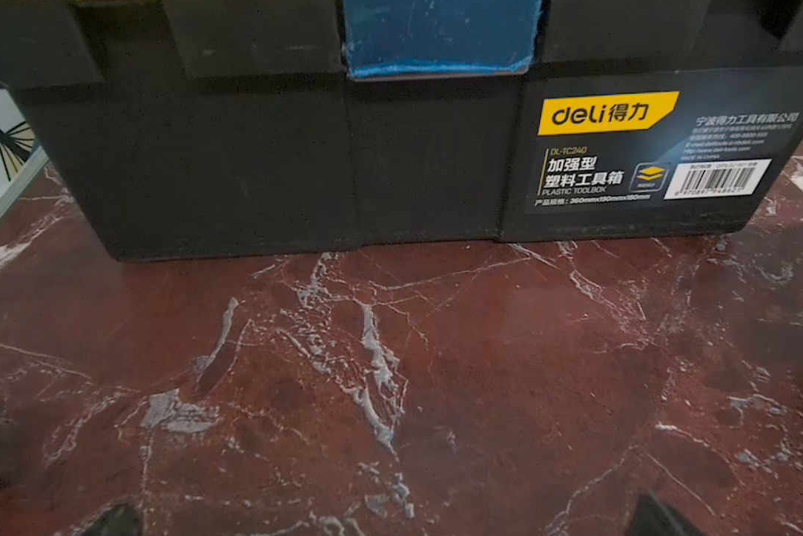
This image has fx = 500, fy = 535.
> sideways and vertical correction to aim the gripper at the toolbox near [325, 22]? Answer in millimeters.
19 to the left / 74 up
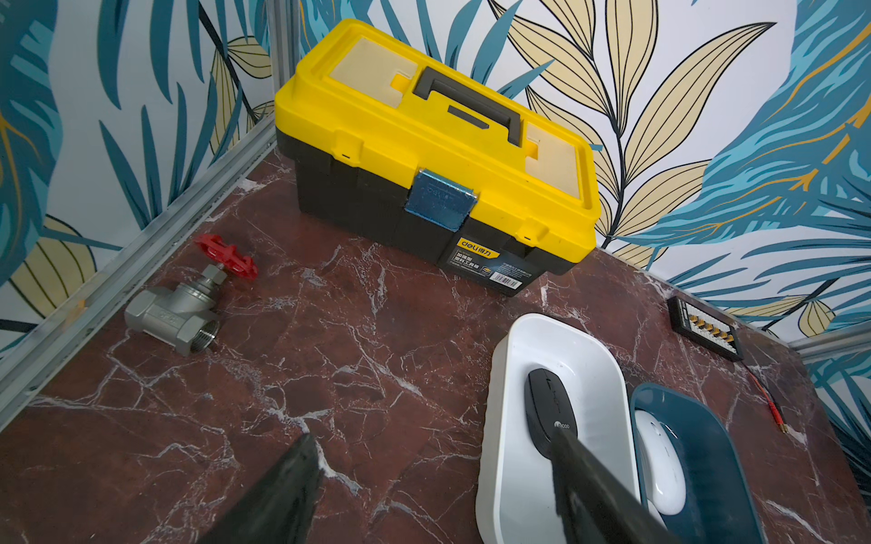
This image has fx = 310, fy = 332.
> sideways and vertical correction to aim the gripper at the white mouse near [663, 473]? Answer in millimeters.
287 to the right / 294 down
